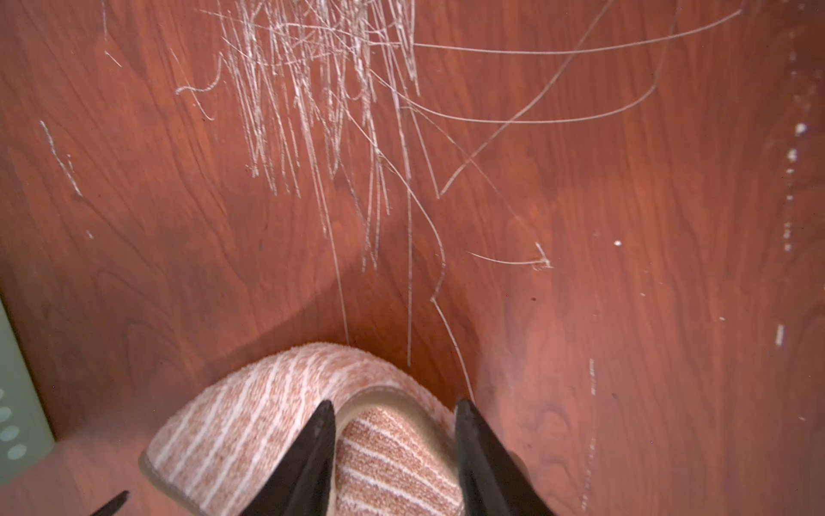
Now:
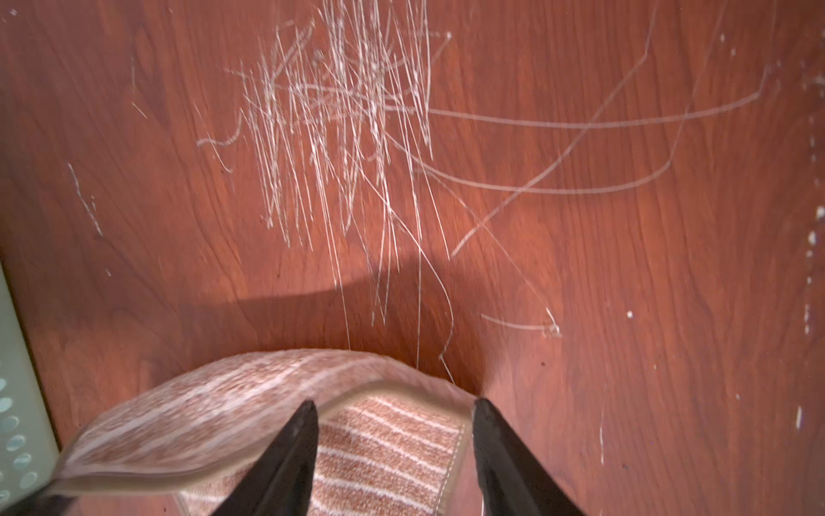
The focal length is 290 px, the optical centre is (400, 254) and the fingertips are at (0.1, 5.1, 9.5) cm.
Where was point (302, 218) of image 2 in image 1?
[288, 164]
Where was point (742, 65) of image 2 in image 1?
out of view
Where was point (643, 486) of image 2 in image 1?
[632, 414]
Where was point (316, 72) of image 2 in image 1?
[297, 8]
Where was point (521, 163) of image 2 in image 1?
[508, 94]
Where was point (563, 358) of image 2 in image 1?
[554, 292]
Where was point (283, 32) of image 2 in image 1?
out of view
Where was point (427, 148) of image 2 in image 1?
[413, 84]
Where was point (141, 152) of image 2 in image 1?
[117, 103]
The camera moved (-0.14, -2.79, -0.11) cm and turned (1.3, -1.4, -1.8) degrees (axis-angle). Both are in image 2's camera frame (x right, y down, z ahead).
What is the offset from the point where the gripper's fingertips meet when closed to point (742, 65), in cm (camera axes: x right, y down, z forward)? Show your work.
Match in image 1: out of view, so can't triangulate
Depth ≈ 13.2 cm
Right of the camera ≈ 15.7 cm
Down from the camera ≈ -8.0 cm
Offset = (right, down, depth) − fingertips = (15.7, -8.0, 13.2) − (0.1, 5.1, 9.5) = (15.6, -13.1, 3.7) cm
Between the fingers? no
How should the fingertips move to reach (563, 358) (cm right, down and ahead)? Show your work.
Match in image 1: (554, 292)
Lens distortion: small, but non-square pixels can throw off triangulation
Depth ≈ 16.2 cm
Right of the camera ≈ 9.2 cm
Down from the camera ≈ 5.5 cm
Offset = (right, down, depth) − fingertips = (9.2, 5.5, 16.2) − (0.1, 5.1, 9.5) = (9.1, 0.4, 6.7) cm
Between the fingers? no
